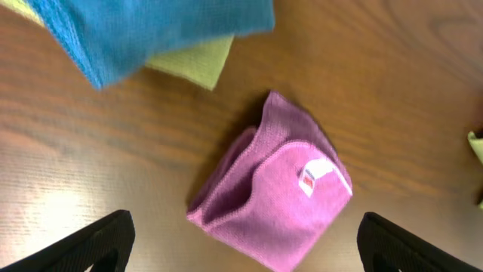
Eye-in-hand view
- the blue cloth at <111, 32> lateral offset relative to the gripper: left by 75 mm
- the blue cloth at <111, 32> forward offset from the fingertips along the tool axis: 80 mm
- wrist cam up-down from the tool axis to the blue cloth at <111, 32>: up by 64 mm
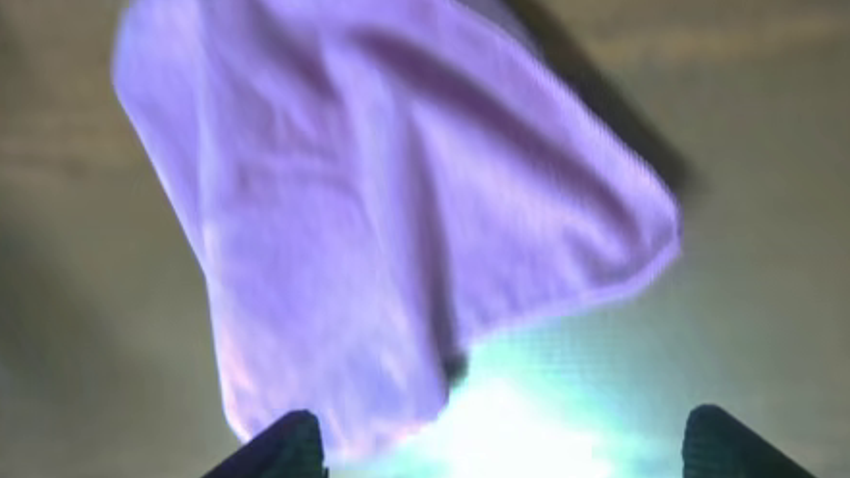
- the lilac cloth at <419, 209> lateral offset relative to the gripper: left by 38 mm
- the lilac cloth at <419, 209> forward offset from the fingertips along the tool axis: 209 mm
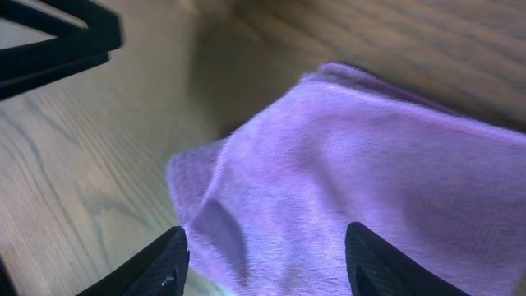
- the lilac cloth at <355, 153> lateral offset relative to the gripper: right by 58 mm
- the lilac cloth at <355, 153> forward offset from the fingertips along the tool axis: 75 mm
